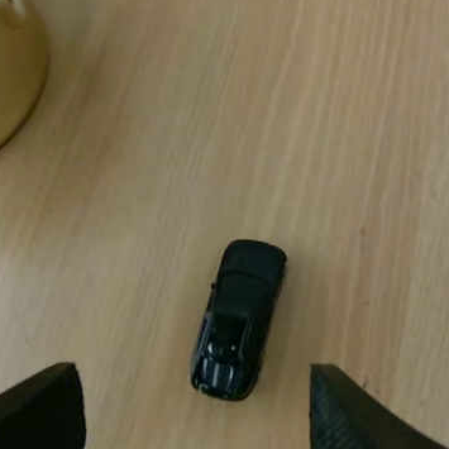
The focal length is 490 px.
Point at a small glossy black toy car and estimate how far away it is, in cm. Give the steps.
Location: (239, 319)
Edges: (216, 398), (259, 242)
Span in pixels = sqrt((259 - 216)^2 + (398 - 242)^2) = 162 px
Actual span: about 6.6 cm
Depth = focal length * actual span / span in pixels = 490 * 6.6 / 162 = 20.0 cm
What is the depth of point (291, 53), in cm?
25.0
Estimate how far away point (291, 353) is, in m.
0.207
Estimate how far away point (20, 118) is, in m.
0.254
